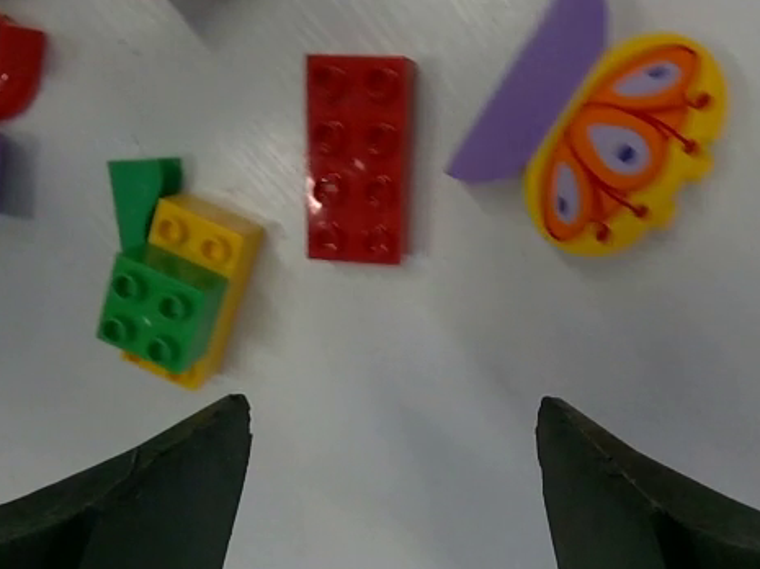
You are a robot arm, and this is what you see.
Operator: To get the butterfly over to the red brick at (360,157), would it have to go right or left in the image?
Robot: left
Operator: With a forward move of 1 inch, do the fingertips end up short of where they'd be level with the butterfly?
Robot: yes
